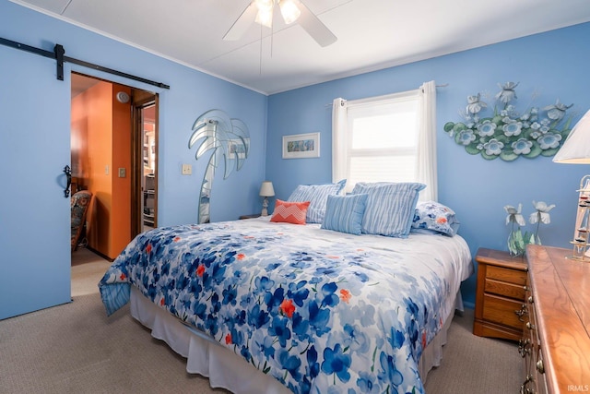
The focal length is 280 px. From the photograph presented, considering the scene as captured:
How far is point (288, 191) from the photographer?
4074 millimetres

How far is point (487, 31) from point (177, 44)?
2.86 meters

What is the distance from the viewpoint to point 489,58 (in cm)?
254

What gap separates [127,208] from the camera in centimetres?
382

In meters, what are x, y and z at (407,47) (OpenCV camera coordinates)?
(1.10, -1.45, 2.71)

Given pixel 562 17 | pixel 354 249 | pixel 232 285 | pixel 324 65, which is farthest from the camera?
pixel 324 65

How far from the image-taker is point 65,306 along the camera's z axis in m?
2.44

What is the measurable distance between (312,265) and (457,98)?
238 centimetres

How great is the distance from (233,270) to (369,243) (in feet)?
3.14

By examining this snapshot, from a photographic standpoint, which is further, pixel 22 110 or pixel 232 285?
pixel 22 110

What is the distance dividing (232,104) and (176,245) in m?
2.54

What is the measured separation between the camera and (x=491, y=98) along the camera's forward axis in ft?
8.25

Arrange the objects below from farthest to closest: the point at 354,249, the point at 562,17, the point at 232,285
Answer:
the point at 562,17 → the point at 354,249 → the point at 232,285

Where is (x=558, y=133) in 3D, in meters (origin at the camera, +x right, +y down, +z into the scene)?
(2.09, -0.51, 2.22)

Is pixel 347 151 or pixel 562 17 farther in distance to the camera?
pixel 347 151

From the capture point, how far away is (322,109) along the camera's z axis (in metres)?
3.68

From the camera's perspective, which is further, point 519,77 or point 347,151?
point 347,151

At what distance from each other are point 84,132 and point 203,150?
7.27 feet

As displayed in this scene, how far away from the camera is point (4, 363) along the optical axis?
1.67m

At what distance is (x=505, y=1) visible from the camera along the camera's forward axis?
198 centimetres

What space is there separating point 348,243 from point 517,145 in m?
1.76

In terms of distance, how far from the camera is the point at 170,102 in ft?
10.3

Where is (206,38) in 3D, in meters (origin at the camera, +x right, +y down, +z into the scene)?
(-0.85, -1.52, 2.67)
